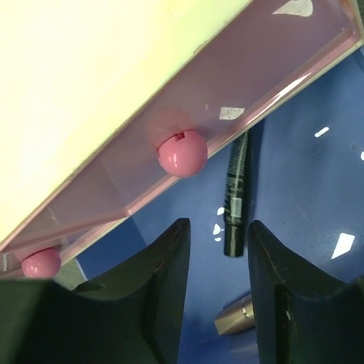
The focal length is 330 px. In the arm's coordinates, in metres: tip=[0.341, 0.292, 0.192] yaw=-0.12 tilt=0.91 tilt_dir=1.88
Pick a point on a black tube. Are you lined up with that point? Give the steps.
Black tube: at (237, 190)
Where the gripper would land if lowered vertically: (279, 203)
Error right in the image ≈ -0.023 m
Error up in the image ≈ 0.009 m
Image right, in the arm's axes = (cos(yaw), sin(yaw)) = (cos(-0.12), sin(-0.12)) = (0.993, -0.120)
Image up, in the arm's axes = (-sin(yaw), cos(yaw)) = (0.120, 0.993)
Move = error right · image right + error up · image up = -0.023 · (0.993, -0.120) + 0.009 · (0.120, 0.993) = (-0.022, 0.012) m
Target = tip + move = (0.341, 0.292) + (-0.022, 0.012) = (0.319, 0.304) m
Distance to move = √((-0.022)² + 0.012²) = 0.025 m
Lined up (within 0.02 m)? 0.025 ≥ 0.02, so no
